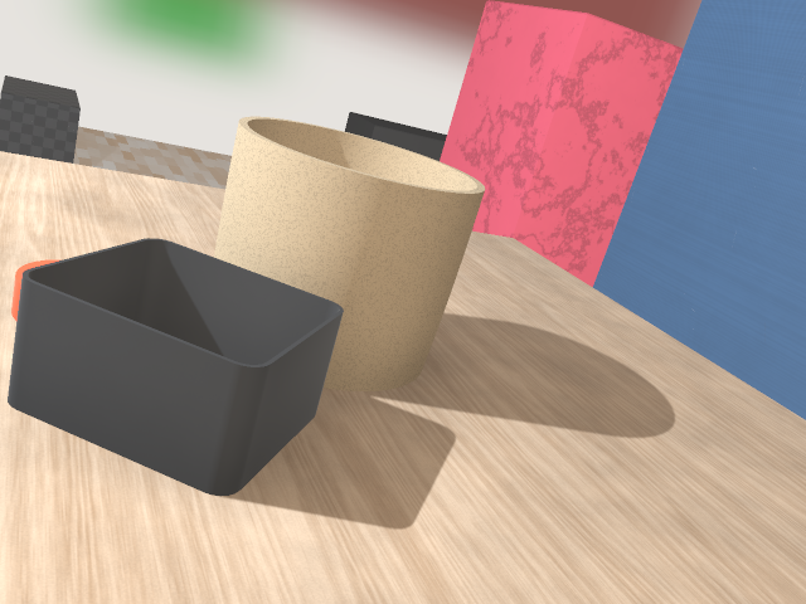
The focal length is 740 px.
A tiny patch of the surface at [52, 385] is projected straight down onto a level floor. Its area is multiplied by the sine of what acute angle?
0 deg
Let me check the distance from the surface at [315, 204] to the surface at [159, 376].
4.5 inches
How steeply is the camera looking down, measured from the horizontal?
18 deg
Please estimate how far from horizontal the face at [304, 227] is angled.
89 deg
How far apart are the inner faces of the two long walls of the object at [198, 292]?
3.4 inches
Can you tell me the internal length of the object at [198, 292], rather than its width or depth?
3.9 inches
